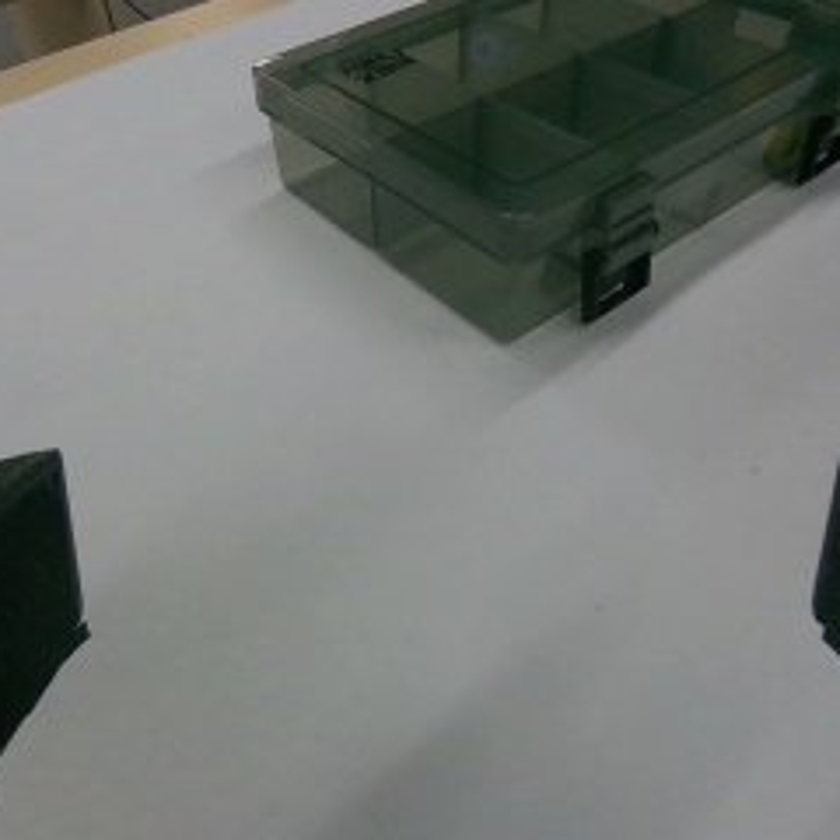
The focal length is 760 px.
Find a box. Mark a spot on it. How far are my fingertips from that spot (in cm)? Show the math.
Where the fingertips would meet: at (449, 471), depth ≈ 11.4 cm
Box: at (516, 134), depth ≈ 24.3 cm
Ahead = object depth − fingertip depth = 24.3 − 11.4 = 12.9 cm
Right of the fingertips ≈ 3.3 cm
Down from the fingertips ≈ -9.9 cm
Total distance = √(ahead² + right² + down²) = √(12.9² + 3.3² + (-9.9)²) = 16.6 cm
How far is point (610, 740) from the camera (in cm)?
15.5
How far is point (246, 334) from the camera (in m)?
0.245
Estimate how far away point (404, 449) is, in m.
0.210
